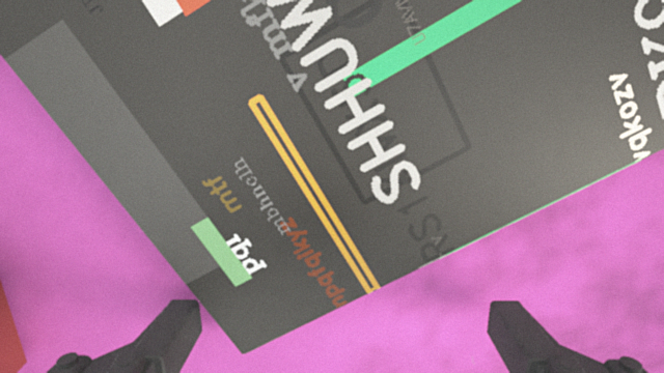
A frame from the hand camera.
Input: What's the approach-axis offset to the spot at pixel x=628, y=262 from the fingertips? Answer in m. Roughly is fine. Digits only.
Output: 0.01
Input: how much do we shift the wrist sideways to center the fingers on the spot at pixel x=628, y=262
Answer in m. Roughly is fine.
Output: right: 0.10
Input: In the end effector's frame, what displacement reaches the book at x=337, y=128? Answer in m. Roughly is fine.
Output: left: 0.00, up: 0.06 and back: 0.01
Input: Determine whether the spot at pixel x=441, y=365 is within 0.028m of the end-effector fingertips. Write 1 for yes and 0 for no.
Output: 0
Input: The gripper must shift which way to line up with the spot at pixel x=618, y=194, left or right?
Output: right
